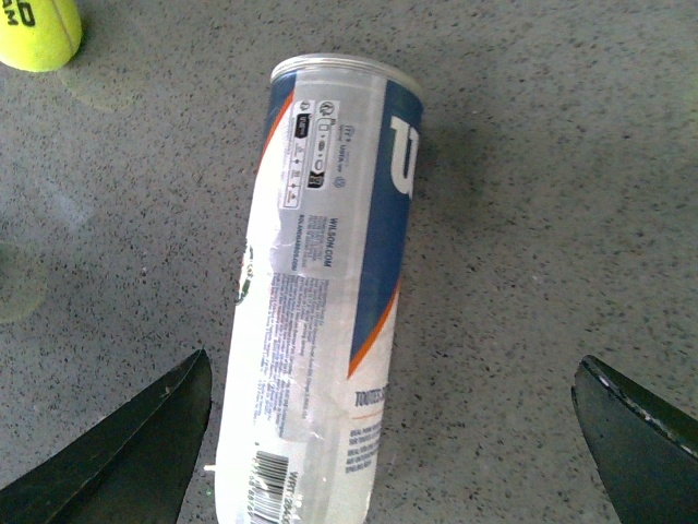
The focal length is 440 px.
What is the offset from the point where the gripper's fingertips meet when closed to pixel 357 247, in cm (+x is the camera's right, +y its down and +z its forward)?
(-0.5, -3.1, 7.8)

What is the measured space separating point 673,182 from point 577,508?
160 millimetres

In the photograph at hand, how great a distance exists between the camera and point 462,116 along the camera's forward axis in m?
0.24

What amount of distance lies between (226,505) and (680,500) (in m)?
0.17

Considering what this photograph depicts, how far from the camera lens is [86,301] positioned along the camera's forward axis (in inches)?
11.80

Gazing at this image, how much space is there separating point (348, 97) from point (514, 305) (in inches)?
5.06

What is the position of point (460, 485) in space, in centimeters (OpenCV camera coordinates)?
(5.6, 11.1, 21.9)

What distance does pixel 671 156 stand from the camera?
0.20 metres

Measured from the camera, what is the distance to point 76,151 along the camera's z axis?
1.034ft

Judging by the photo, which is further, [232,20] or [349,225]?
[232,20]

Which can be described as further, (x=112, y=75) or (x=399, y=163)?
(x=112, y=75)

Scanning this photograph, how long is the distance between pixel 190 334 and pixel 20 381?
0.15 m

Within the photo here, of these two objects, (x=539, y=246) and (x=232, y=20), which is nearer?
(x=539, y=246)

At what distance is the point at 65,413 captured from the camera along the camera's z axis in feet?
0.97

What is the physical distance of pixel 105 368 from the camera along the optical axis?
0.29m

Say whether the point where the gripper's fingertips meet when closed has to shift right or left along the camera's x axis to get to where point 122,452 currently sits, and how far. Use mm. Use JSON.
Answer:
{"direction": "left", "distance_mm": 44}

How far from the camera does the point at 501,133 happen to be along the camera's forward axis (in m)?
0.23

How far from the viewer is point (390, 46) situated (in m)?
0.25

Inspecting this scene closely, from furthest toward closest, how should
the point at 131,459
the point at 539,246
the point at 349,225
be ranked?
the point at 539,246 > the point at 349,225 > the point at 131,459

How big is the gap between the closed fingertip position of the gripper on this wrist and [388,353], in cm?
9.9

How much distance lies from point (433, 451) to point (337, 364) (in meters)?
0.09

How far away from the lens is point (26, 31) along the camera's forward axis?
0.28m

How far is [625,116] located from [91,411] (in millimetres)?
363

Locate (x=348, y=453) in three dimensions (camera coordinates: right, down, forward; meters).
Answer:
(0.000, 0.077, 0.179)

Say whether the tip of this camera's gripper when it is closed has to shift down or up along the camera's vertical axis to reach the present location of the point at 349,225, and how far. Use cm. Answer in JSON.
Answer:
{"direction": "up", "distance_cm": 4.0}

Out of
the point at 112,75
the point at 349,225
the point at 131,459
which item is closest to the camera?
the point at 131,459

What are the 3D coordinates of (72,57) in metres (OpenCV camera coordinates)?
(-0.209, -0.158, 0.324)
